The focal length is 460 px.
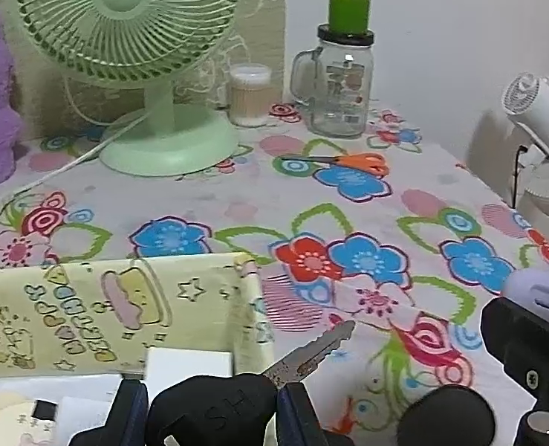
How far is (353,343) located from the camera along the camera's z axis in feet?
1.035

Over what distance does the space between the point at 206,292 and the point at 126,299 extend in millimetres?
44

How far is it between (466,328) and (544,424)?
0.285 meters

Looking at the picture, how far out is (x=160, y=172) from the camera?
0.487 metres

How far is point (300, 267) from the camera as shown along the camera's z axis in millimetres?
371

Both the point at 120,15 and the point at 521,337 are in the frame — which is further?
the point at 120,15

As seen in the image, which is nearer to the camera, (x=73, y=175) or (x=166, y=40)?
(x=166, y=40)

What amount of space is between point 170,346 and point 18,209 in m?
0.281

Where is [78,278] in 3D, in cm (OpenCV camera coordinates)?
(-10.2, 2.8, 22.2)

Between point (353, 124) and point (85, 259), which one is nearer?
point (85, 259)

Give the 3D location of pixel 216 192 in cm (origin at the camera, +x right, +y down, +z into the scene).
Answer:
(-5.8, -3.1, 46.4)

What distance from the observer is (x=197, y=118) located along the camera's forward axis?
561 millimetres

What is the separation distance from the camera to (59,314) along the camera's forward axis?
228 mm

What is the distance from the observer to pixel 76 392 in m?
0.250

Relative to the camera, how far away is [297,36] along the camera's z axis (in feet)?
2.093

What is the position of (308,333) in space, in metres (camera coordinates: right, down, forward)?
(0.025, 0.078, 0.321)

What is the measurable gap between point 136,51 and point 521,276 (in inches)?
13.86

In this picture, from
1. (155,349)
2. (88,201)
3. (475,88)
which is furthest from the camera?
(475,88)

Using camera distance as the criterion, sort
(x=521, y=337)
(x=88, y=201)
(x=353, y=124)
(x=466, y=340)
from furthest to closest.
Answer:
(x=353, y=124) → (x=88, y=201) → (x=466, y=340) → (x=521, y=337)

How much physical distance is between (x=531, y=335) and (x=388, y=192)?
382 millimetres

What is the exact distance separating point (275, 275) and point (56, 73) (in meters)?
0.412

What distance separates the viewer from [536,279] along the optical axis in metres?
0.141

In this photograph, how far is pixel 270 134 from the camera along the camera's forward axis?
0.586 metres
